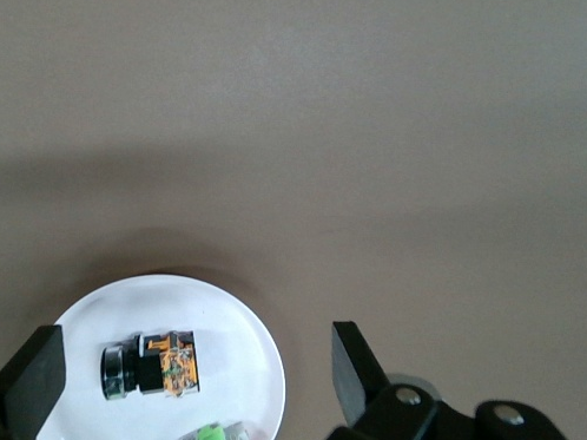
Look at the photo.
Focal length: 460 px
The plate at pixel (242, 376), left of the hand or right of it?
right

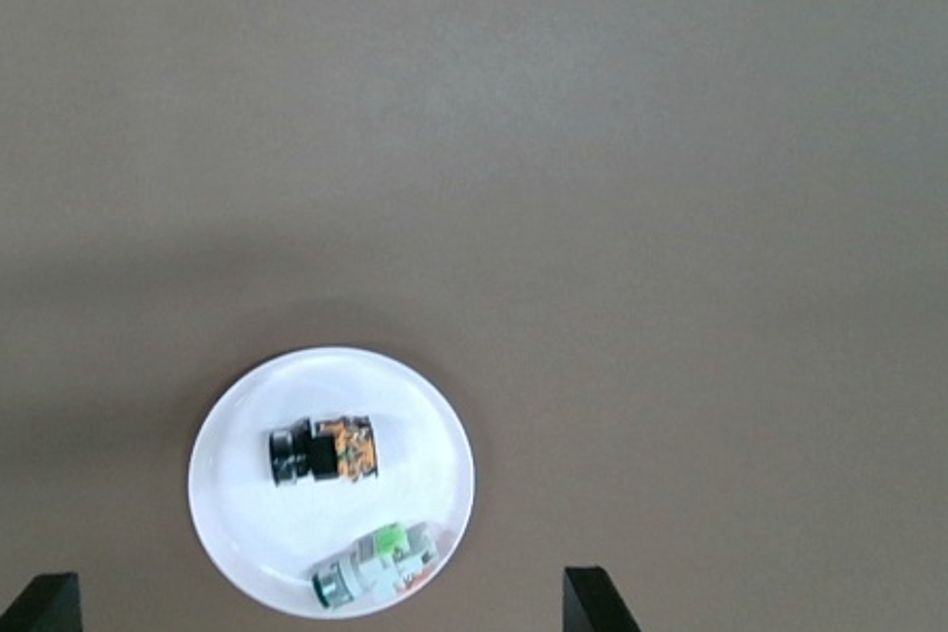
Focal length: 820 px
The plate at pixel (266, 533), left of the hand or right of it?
left

